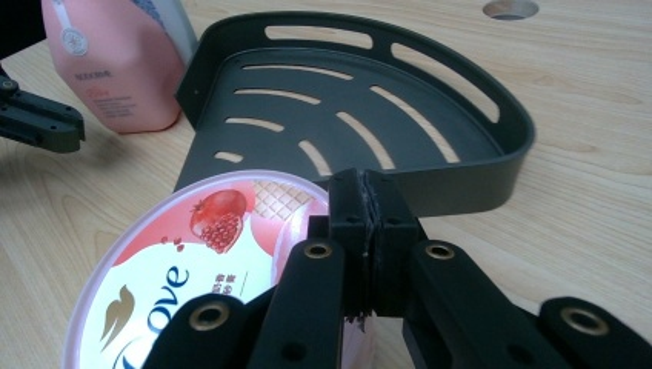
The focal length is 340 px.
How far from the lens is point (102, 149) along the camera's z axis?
0.284 meters

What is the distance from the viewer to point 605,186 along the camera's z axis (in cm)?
18.4

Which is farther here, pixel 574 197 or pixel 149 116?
pixel 149 116

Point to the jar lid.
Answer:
(192, 269)

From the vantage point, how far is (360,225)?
0.079m

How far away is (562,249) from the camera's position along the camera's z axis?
16.5 cm

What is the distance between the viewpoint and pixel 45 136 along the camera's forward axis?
0.210 meters

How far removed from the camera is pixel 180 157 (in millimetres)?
260

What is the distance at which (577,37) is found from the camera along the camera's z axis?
27.9cm

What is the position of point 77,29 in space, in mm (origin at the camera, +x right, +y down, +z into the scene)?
(-165, -103, 221)

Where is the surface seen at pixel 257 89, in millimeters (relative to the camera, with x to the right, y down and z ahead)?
(-62, -85, 303)

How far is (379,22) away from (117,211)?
0.244m

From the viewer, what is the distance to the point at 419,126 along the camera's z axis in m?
0.235

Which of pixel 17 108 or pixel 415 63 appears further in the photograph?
pixel 415 63

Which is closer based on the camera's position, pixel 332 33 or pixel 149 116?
pixel 149 116

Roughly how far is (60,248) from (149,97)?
12.3 cm

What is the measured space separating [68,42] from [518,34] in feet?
1.165

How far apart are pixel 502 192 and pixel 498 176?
0.016m
